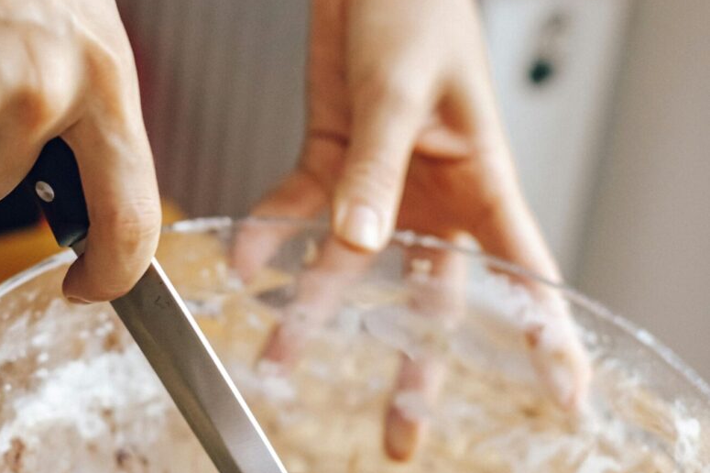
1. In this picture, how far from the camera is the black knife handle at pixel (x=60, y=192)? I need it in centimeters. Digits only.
54.4
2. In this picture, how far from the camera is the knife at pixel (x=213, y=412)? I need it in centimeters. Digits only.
59.3
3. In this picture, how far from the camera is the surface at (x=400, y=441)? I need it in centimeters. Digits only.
77.3
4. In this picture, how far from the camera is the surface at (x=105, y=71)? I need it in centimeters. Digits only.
51.2
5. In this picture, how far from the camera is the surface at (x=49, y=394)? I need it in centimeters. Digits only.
70.8
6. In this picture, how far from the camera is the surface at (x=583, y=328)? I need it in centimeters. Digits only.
71.8
